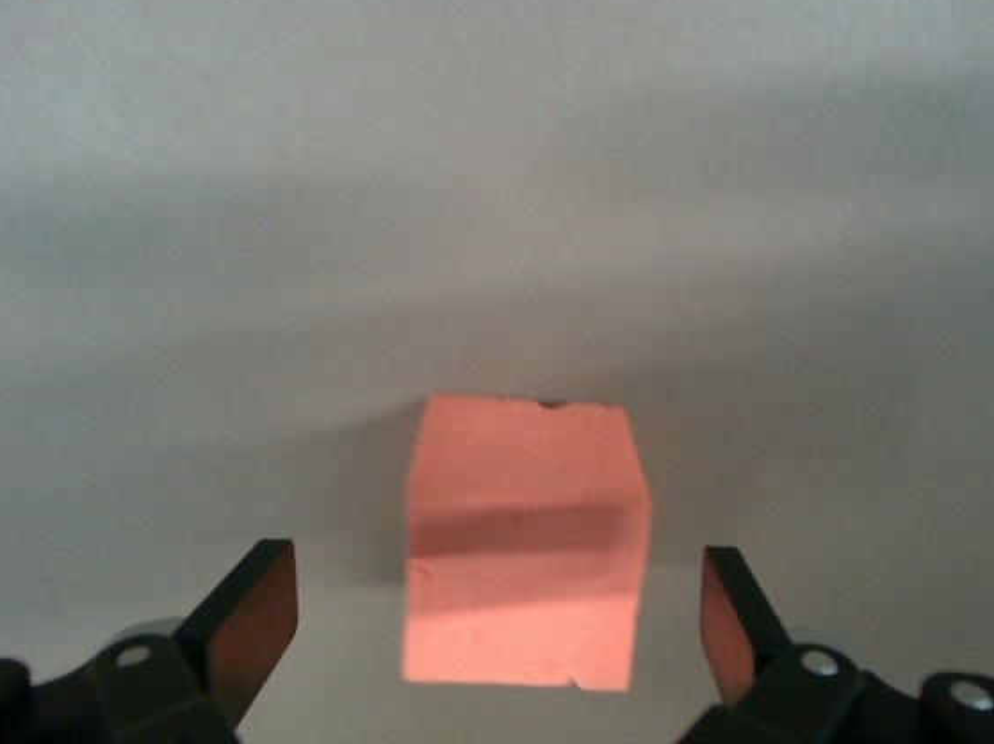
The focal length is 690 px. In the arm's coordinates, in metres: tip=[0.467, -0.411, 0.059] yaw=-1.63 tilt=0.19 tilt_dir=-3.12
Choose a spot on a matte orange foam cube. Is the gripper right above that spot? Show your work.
Matte orange foam cube: at (528, 493)
Going straight down, the gripper lands at: (501, 571)
Offset right in the picture ≈ 0.007 m
Offset up in the picture ≈ 0.019 m
Picture right, in the arm's axes = (cos(yaw), sin(yaw)) = (cos(-1.63), sin(-1.63)) = (-0.059, -0.998)
Picture up, in the arm's axes = (-sin(yaw), cos(yaw)) = (0.998, -0.059)
Move = offset right × picture right + offset up × picture up = 0.007 × (-0.059, -0.998) + 0.019 × (0.998, -0.059) = (0.019, -0.008) m
Target = tip + move = (0.467, -0.411) + (0.019, -0.008) = (0.486, -0.419) m
Length of the move = √(0.019² + (-0.008)²) = 0.021 m
Lined up (within 0.02 m)? 0.021 ≥ 0.02, so no
